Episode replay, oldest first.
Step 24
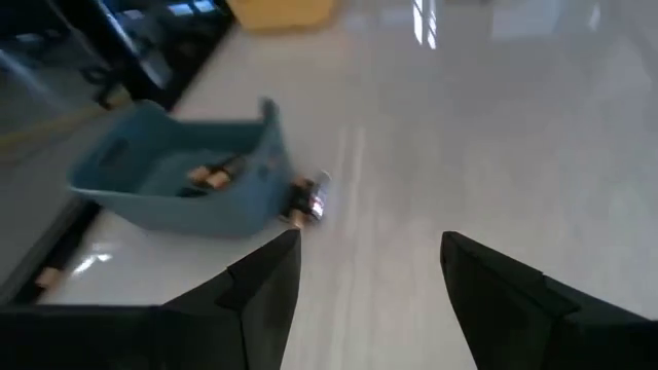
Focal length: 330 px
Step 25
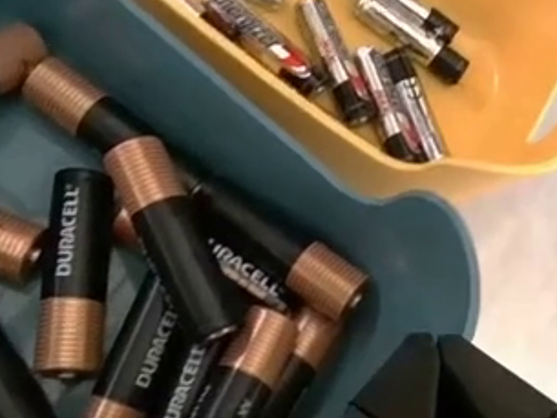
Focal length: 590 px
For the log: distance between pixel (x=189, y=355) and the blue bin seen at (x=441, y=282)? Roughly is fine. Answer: 6 cm
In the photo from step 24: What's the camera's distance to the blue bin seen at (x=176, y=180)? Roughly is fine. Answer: 30 cm
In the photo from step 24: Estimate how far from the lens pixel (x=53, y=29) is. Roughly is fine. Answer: 300 cm
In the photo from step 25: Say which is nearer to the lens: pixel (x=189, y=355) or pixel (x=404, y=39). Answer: pixel (x=189, y=355)
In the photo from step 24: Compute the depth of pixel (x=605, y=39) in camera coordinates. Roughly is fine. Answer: 31 cm
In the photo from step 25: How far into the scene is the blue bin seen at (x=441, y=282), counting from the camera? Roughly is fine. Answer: 13 cm
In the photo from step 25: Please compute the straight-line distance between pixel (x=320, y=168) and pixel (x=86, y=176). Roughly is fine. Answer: 6 cm
